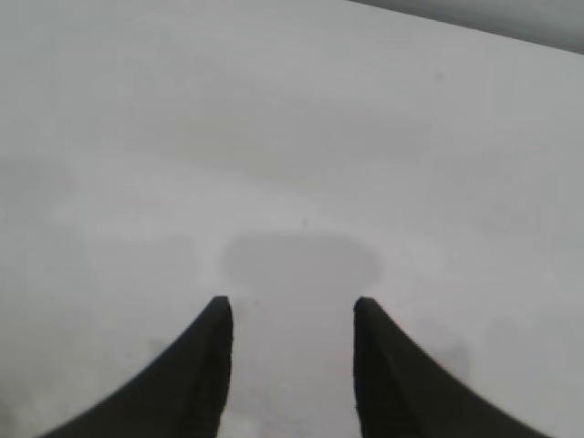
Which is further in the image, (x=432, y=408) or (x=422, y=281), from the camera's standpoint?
(x=422, y=281)

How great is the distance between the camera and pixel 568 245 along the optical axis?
28.3 cm

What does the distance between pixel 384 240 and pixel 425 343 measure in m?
0.06

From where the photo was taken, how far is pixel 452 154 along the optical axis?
29.8cm

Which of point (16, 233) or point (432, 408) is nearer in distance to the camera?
point (432, 408)

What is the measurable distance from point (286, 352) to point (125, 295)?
10.2 centimetres

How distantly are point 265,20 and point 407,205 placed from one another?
0.17 metres

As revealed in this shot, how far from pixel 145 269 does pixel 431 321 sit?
173 millimetres

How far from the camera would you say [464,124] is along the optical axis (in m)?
0.30

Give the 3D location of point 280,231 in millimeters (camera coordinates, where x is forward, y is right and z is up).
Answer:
(289, -9, -14)

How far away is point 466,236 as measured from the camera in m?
0.29

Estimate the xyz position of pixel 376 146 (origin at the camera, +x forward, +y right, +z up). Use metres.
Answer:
(0.301, 0.052, 0.040)

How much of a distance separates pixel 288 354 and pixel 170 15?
24.9 cm

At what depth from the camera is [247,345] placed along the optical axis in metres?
0.27

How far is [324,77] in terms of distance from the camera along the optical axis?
317mm

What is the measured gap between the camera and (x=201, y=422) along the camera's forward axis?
87mm

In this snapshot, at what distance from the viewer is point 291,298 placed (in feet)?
0.91

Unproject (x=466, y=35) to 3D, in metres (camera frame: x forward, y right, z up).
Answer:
(0.331, 0.121, 0.122)

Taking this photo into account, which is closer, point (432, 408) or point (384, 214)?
point (432, 408)

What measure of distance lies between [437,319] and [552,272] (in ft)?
0.24

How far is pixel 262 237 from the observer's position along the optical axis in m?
0.29
